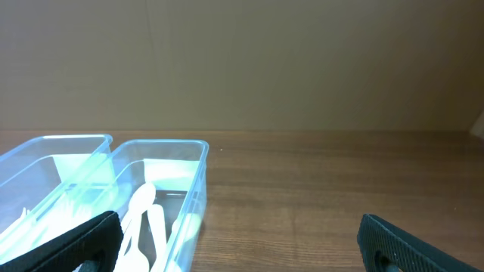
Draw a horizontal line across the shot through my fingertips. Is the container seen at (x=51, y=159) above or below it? Above.
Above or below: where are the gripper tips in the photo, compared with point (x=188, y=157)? Below.
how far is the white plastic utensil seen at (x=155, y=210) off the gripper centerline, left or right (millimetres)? Left by 121 millimetres.
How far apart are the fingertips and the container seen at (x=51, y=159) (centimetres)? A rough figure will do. ~43 centimetres.
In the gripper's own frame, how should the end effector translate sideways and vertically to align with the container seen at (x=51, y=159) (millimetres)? Left by 310 millimetres; down by 129 millimetres.
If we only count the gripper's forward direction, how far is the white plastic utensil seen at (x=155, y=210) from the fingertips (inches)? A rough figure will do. ~8 inches.
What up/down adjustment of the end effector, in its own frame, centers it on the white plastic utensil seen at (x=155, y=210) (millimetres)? Down by 170 millimetres.
